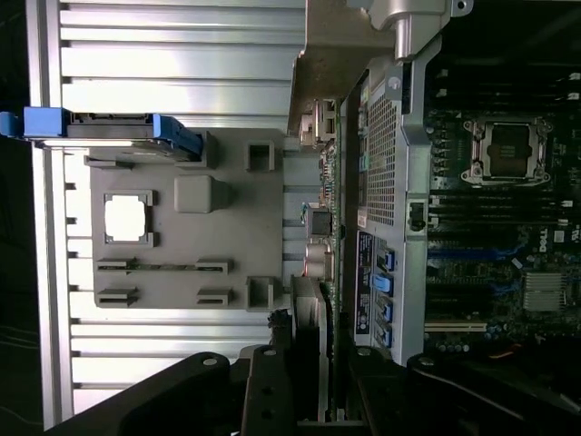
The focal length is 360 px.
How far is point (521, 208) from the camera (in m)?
0.399
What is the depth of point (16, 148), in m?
1.209
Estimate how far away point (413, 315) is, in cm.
25.4
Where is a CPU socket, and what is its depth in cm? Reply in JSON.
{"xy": [509, 145], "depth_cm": 39.3}
